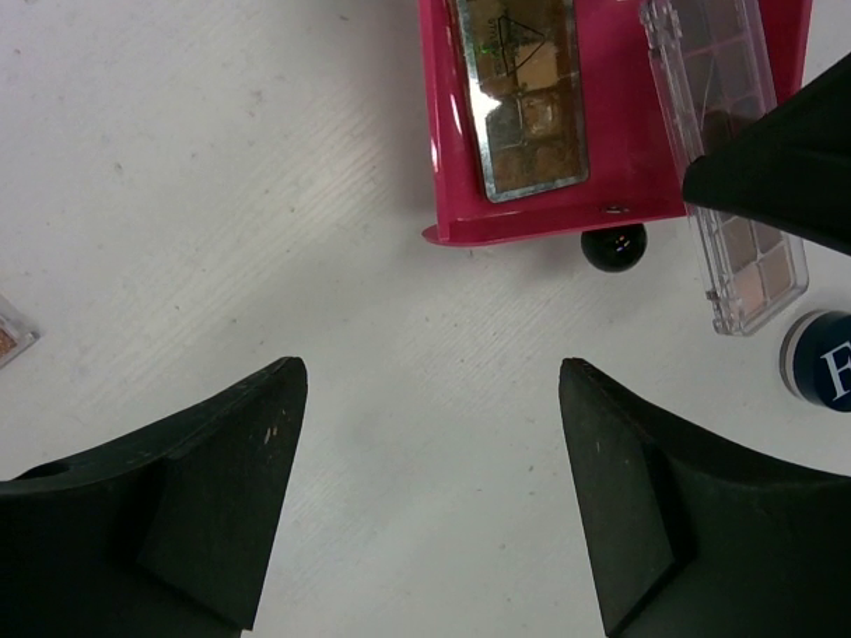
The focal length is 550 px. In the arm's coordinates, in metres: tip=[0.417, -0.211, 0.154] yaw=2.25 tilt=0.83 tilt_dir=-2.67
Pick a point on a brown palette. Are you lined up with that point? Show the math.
Brown palette: at (514, 9)
Spot straight below the gripper: (380, 319)
Gap right in the image ≈ 0.049 m
Gap up in the image ≈ 0.134 m
Image right, in the arm's axes = (cos(yaw), sin(yaw)) = (cos(2.25), sin(2.25)) = (-0.628, 0.778)
Image up, in the arm's axes = (-sin(yaw), cos(yaw)) = (-0.778, -0.628)
Move = gap right × image right + gap up × image up = 0.049 × (-0.628, 0.778) + 0.134 × (-0.778, -0.628) = (-0.135, -0.046) m
New position = tip + move = (0.417, -0.211) + (-0.135, -0.046) = (0.282, -0.257) m
Distance to move = √((-0.135)² + (-0.046)²) = 0.143 m
Lined up (within 0.02 m)? 0.143 ≥ 0.02, so no
